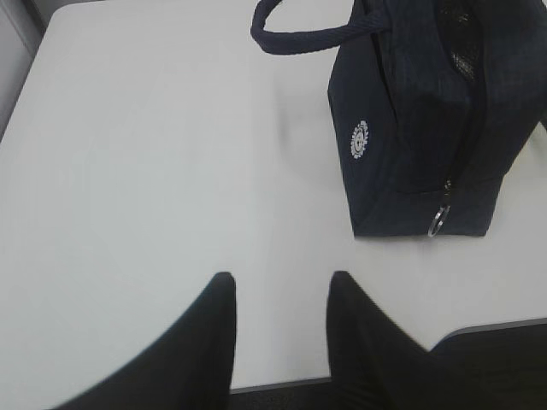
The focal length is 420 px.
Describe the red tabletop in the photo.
The tabletop is actually white, not red, and it has a smooth, plain surface.

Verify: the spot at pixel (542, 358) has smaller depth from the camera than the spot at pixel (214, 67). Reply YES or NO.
YES

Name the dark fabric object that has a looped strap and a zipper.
It is a bag.

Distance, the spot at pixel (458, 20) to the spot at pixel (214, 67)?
approx. 35.0 cm

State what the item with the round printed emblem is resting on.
The item with the round emblem is resting on the table.

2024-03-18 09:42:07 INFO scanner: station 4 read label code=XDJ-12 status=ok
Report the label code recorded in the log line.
The label code is XDJ-12.

